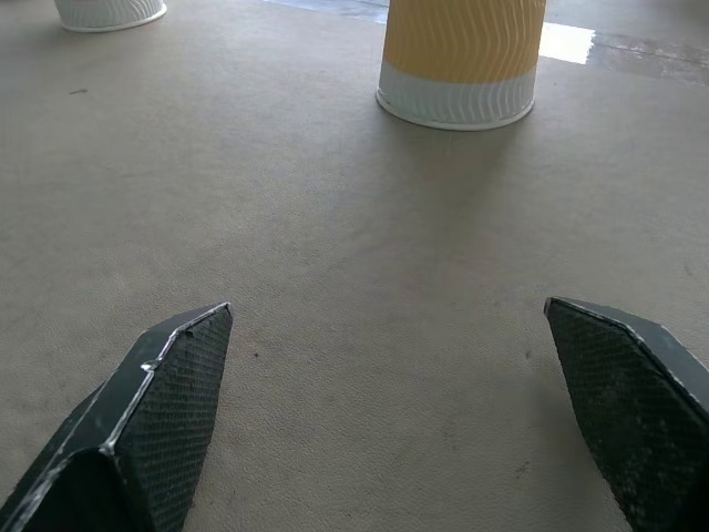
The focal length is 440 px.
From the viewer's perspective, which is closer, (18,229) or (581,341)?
(581,341)

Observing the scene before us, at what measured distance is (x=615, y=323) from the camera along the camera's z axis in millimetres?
76

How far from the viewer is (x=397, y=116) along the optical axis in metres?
0.195

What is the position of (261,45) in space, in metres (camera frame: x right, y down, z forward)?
(-0.053, -0.133, 0.262)

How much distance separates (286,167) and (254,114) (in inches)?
1.92

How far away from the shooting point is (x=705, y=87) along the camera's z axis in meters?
0.211

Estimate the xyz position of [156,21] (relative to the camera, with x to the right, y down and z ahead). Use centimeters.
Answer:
(-13.6, -17.3, 30.4)

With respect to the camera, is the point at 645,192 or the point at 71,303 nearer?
the point at 71,303

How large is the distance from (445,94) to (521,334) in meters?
0.107

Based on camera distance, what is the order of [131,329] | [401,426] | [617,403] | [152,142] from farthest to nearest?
[152,142] → [131,329] → [401,426] → [617,403]

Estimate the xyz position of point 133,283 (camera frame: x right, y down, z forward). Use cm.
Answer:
(-6.3, 0.5, 12.7)

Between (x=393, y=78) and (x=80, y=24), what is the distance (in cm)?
23.5

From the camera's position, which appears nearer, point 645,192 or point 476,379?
point 476,379

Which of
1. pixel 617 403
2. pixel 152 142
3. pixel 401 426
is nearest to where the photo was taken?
pixel 617 403

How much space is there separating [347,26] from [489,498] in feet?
0.938

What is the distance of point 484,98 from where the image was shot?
0.570 feet

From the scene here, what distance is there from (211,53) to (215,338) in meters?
0.229

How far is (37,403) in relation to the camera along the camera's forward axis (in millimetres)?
100

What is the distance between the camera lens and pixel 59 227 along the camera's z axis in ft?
0.478

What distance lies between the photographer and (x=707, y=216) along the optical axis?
142 mm

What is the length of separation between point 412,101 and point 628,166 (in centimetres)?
8.7

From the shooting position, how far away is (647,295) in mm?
119

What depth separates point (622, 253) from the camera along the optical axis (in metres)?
0.130
